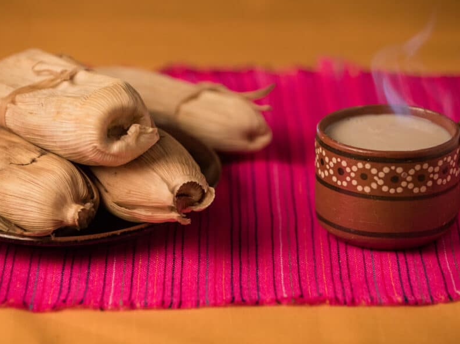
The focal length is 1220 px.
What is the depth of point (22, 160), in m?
0.767
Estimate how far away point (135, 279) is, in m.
0.751
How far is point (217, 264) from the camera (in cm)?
76.7
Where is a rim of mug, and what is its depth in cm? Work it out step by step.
Location: (388, 153)
Endpoints: (317, 131), (459, 135)
Size in the image = √((459 - 317)² + (135 - 131)²) = 142 px
Physical size ≈ 8.9 cm
Depth = focal length · physical size / size in the image = 1220 · 8.9 / 142 = 76.5 cm
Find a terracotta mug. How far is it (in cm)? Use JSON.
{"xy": [397, 181], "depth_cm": 73.7}
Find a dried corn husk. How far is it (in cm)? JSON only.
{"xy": [62, 107], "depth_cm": 75.8}
